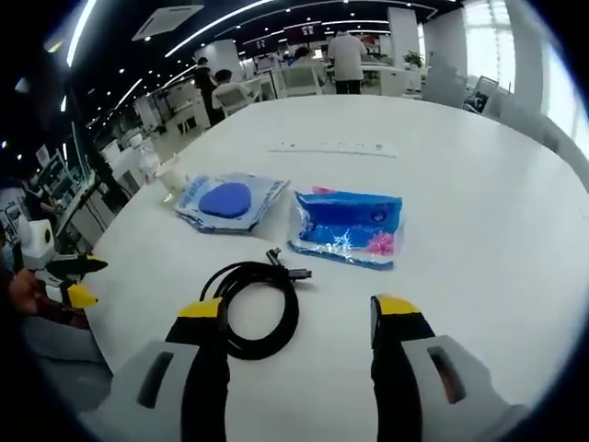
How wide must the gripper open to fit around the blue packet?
I'd say 0.08 meters.
